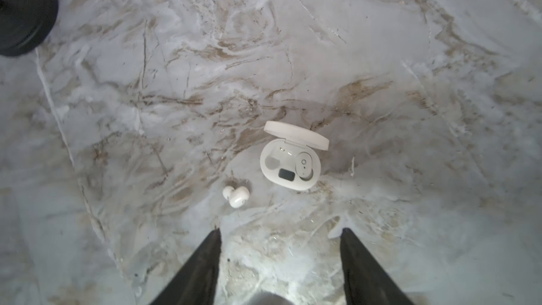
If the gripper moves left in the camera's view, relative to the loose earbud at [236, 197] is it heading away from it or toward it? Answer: toward it
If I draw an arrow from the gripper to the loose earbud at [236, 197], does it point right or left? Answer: left
